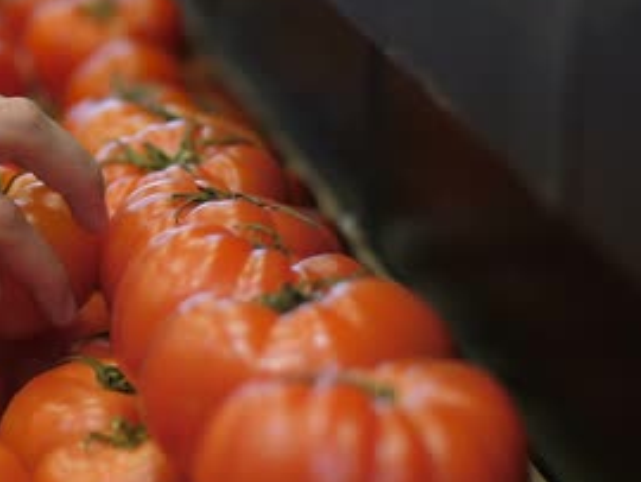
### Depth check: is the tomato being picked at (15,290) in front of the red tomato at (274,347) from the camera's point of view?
No.

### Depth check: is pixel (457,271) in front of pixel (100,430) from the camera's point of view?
No.

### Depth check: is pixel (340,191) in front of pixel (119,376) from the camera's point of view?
No.

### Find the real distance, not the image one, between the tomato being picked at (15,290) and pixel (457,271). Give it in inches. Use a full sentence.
The vector from the tomato being picked at (15,290) to pixel (457,271) has a length of 6.7 inches.

